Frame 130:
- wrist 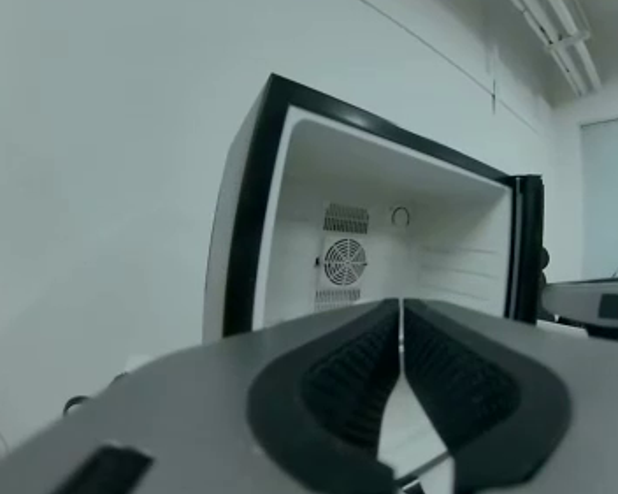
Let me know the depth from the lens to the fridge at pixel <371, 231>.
19.4 inches, roughly.

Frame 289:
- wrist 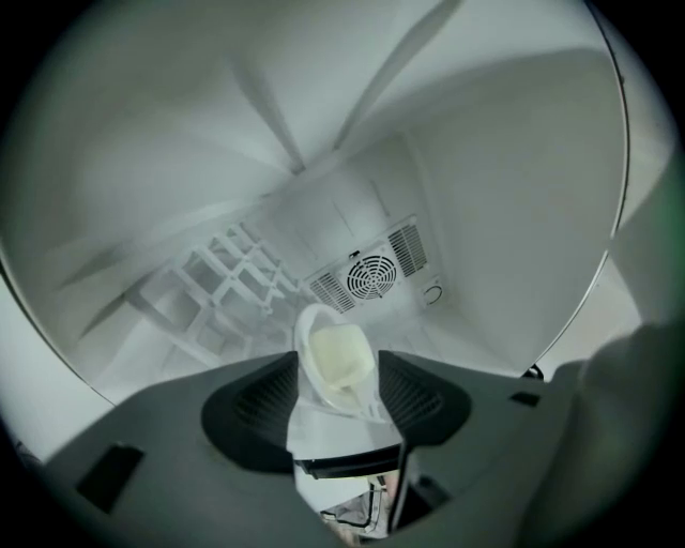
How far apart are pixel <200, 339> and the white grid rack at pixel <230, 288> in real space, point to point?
Just about 1.8 inches.

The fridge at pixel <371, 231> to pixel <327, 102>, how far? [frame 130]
It's about 12.3 inches.

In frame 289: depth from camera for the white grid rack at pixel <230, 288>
I'd say 3.9 inches.

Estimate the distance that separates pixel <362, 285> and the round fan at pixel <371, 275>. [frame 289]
The distance is about 0.9 inches.

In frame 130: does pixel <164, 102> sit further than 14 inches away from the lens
Yes

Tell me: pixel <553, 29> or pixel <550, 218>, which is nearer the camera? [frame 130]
It's pixel <553, 29>.

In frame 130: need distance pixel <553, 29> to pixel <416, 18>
49.4 inches

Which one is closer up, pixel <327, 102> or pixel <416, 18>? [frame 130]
Pixel <327, 102> is nearer the lens.

